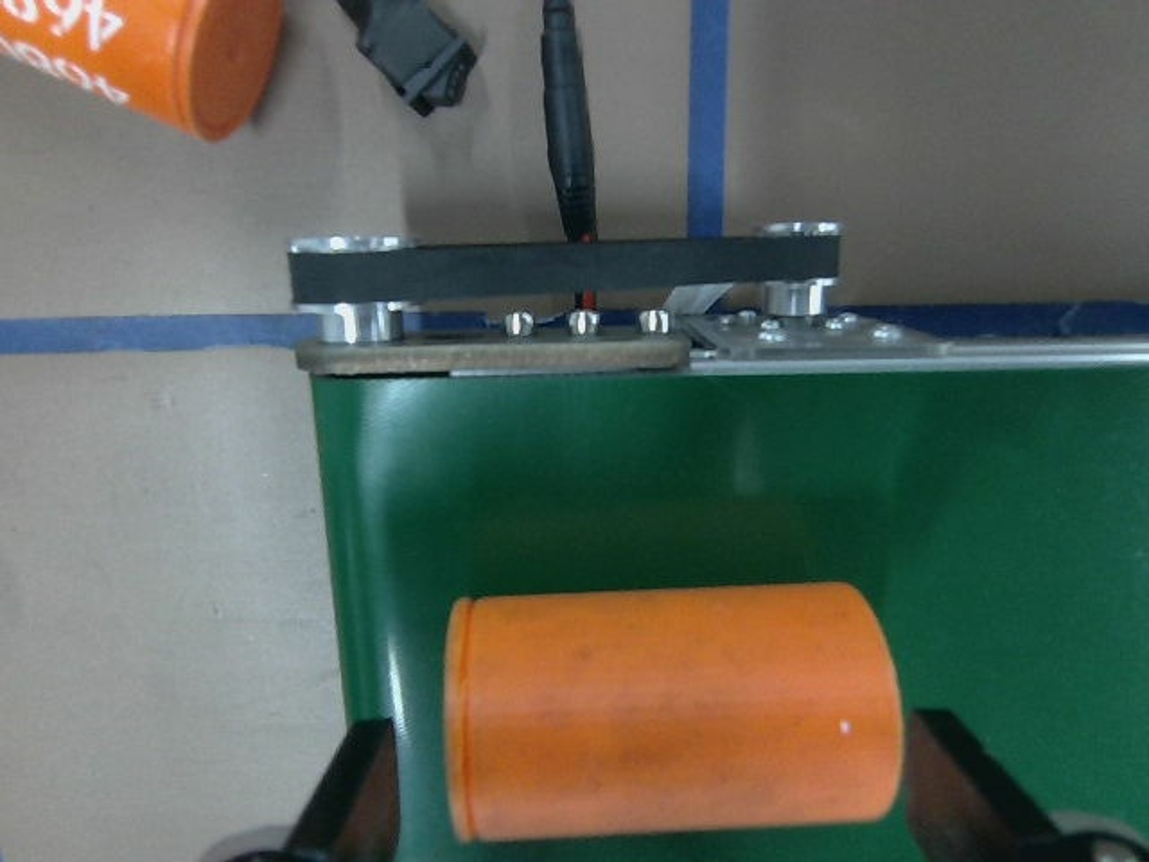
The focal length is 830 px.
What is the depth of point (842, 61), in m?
0.221
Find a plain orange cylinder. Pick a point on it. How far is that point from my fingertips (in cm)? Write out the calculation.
Where the fingertips would meet: pixel (644, 732), depth ~ 16.0 cm
Plain orange cylinder: pixel (715, 708), depth ~ 15.4 cm
Ahead = object depth - fingertip depth = 15.4 - 16.0 = -0.6 cm
Right of the fingertips ~ 1.3 cm
Down from the fingertips ~ -0.7 cm
Total distance = sqrt(ahead**2 + right**2 + down**2) = sqrt((-0.6)**2 + 1.3**2 + (-0.7)**2) = 1.6 cm
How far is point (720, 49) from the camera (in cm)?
21.9
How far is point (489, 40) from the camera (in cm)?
21.7
